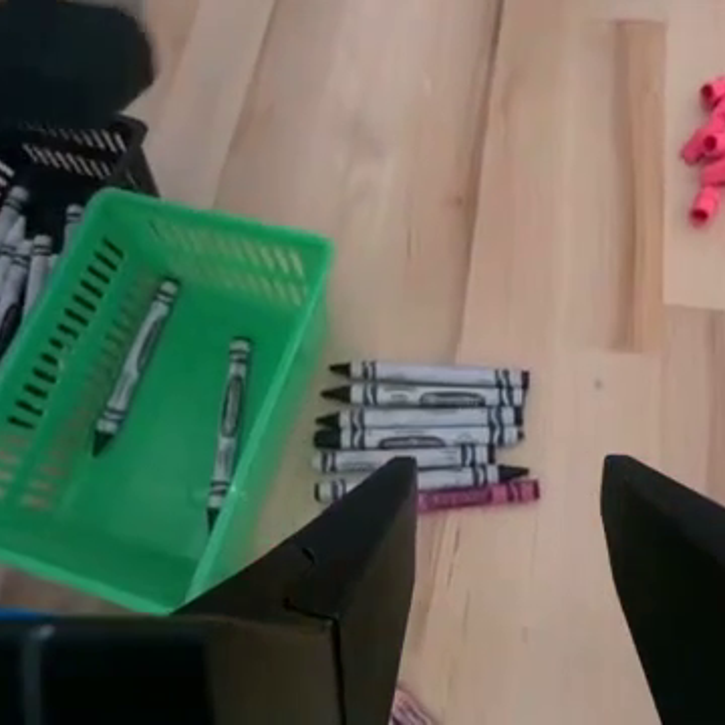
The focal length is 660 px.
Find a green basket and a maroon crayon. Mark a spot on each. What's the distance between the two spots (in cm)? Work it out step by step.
Green basket: at (89, 520), depth ≈ 28.3 cm
Maroon crayon: at (520, 492), depth ≈ 27.6 cm
Gap in the image plane ≈ 18.7 cm
Depth gap = 28.3 - 27.6 = 0.7 cm
Total distance = sqrt(gap in the image plane^2 + depth gap^2) = sqrt(18.7^2 + 0.7^2) = 18.7 cm
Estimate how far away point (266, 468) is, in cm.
26.4
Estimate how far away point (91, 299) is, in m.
0.283
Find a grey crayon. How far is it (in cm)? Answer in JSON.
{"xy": [242, 349], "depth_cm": 30.1}
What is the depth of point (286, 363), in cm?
24.8
